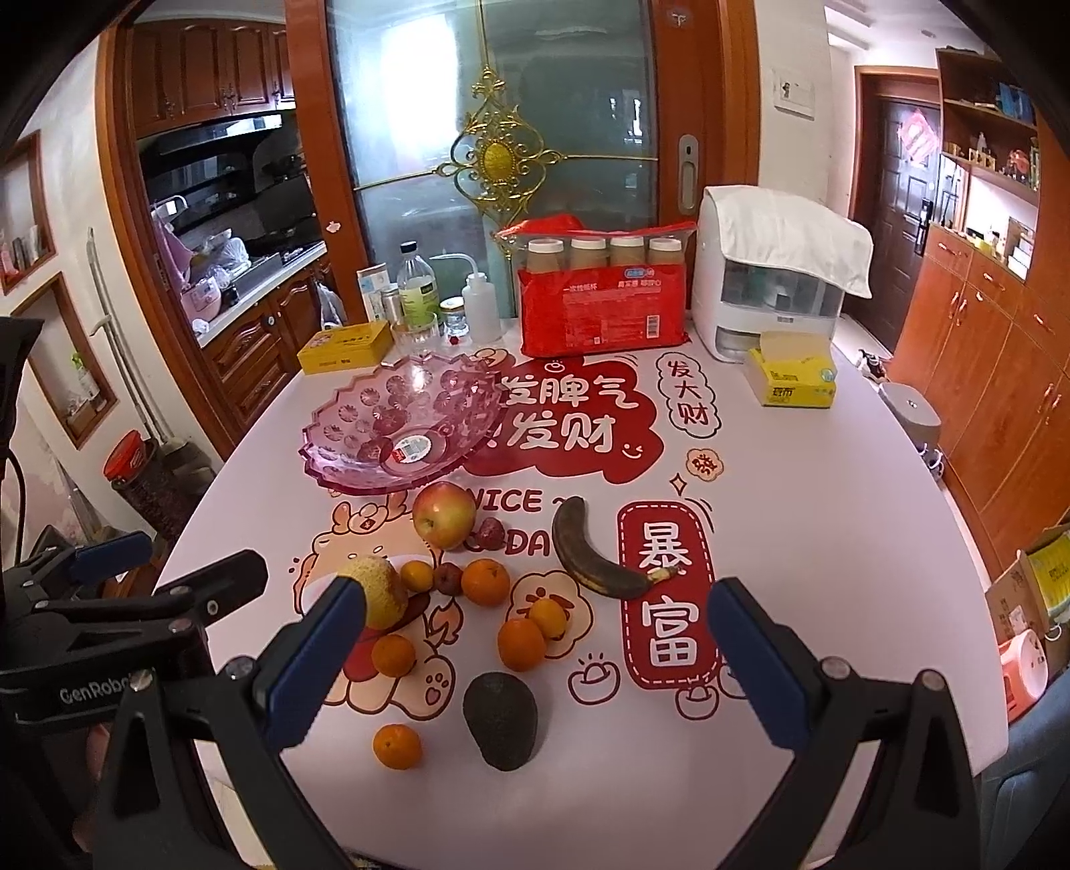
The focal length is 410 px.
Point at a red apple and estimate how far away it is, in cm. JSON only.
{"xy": [443, 516], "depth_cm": 39.1}
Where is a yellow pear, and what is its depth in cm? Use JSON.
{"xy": [383, 593], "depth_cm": 32.4}
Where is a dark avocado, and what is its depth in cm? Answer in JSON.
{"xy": [502, 720], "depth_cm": 25.5}
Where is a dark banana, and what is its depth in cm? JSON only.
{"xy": [574, 550], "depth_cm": 38.1}
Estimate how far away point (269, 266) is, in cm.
140.5
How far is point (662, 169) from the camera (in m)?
0.585
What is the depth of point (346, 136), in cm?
55.9
